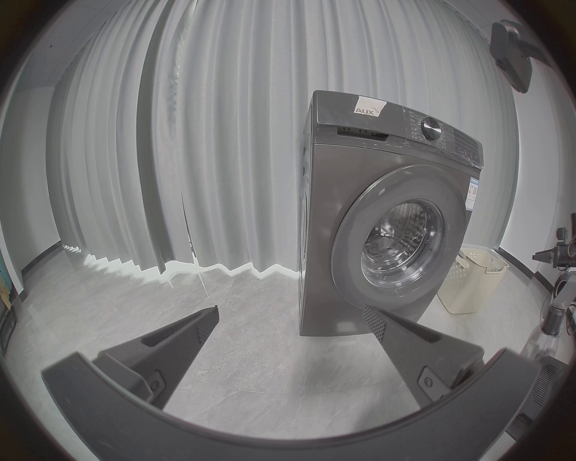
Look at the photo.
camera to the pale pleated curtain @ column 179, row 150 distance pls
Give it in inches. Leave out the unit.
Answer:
28.3
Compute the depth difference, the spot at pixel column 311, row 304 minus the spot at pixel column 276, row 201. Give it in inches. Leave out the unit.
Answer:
-15.6
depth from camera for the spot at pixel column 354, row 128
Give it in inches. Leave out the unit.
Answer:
10.8
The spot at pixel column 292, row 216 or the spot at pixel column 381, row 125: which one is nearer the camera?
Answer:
spot at pixel column 381, row 125
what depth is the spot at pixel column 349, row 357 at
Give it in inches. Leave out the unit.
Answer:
19.5
